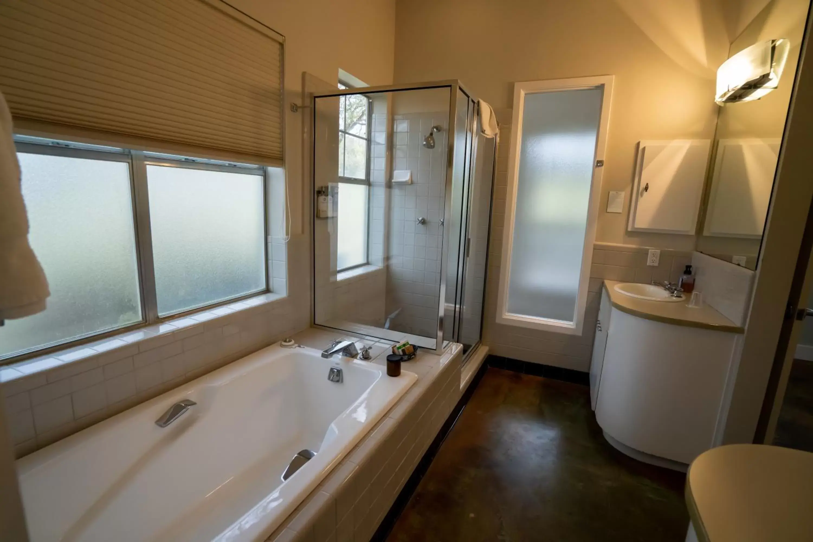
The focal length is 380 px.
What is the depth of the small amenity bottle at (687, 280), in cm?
246.3
